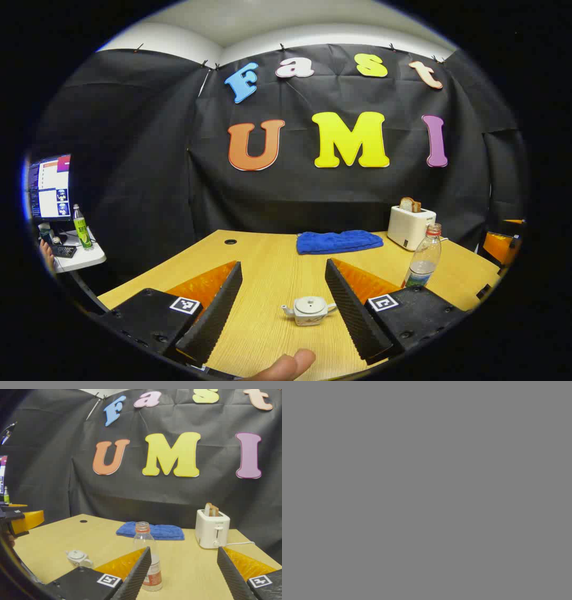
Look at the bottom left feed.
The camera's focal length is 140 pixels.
> What is the distance between the camera and the white toaster at pixel [212, 527]? Report lengths in centimeters. Tell me briefly.
47 centimeters.
> Compute the depth of point [278, 451] in camera coordinates. Report lengths in centimeters. Tell me briefly.
Depth: 39 centimeters.
> How much distance separates the camera from point [147, 477]? Report lengths in centimeters. Tell me briefly.
I'd say 85 centimeters.
> What's the camera depth reading for point [178, 401]? Report lengths in centimeters. Tell me briefly.
Depth: 74 centimeters.
> What's the range from the camera to point [270, 422]? Report lengths in centimeters. Tell me briefly.
Point [270, 422] sits about 38 centimeters away.
> From the viewpoint of this shot, is point [176, 558] under 100 centimeters away? Write 1 for yes and 0 for no.
1
> How far does point [253, 539] lie from the point of view of this shot? Report lengths in centimeters. Tell me briefly.
The camera is 52 centimeters from point [253, 539].
